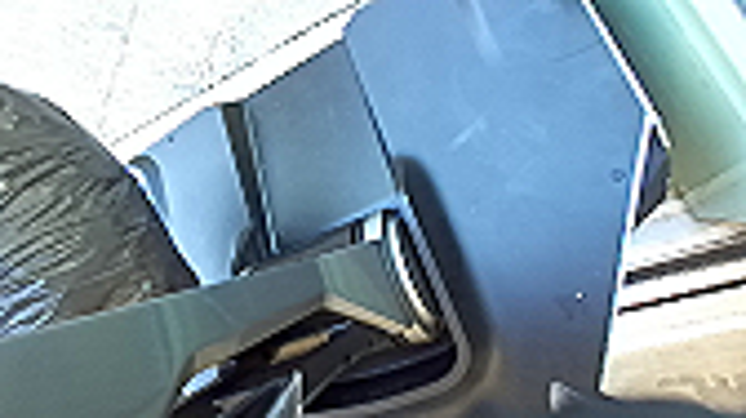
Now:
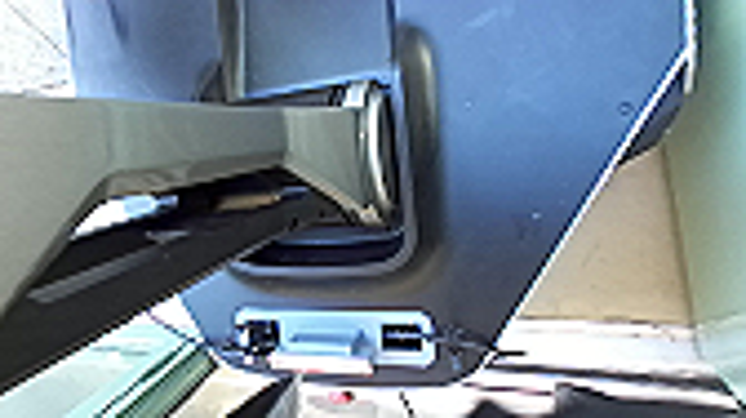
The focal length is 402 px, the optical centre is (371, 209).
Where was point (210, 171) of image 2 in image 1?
[264, 330]
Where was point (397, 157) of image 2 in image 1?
[426, 271]
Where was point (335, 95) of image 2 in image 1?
[354, 231]
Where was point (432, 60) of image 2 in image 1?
[431, 179]
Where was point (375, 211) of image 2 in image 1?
[419, 327]
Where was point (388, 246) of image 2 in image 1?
[442, 361]
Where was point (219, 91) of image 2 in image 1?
[255, 253]
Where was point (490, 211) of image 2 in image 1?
[530, 299]
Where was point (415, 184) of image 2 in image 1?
[450, 292]
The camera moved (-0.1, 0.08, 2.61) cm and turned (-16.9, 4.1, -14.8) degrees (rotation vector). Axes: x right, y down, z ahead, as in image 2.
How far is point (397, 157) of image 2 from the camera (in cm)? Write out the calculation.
Match in image 1: (426, 271)
Lens distortion: small
With the camera's turn undone = (426, 271) rotated by (16.9, -4.1, 14.8) degrees = (395, 161)
Shift in y = 161 - 157 = 4 px, too small to triangulate
Depth: about 34.9 cm
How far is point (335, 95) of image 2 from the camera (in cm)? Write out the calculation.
Match in image 1: (354, 231)
Lens distortion: small
With the camera's turn undone = (354, 231) rotated by (16.9, -4.1, 14.8) degrees = (335, 102)
Shift in y = 102 - 95 = 7 px, too small to triangulate
Depth: about 32.2 cm
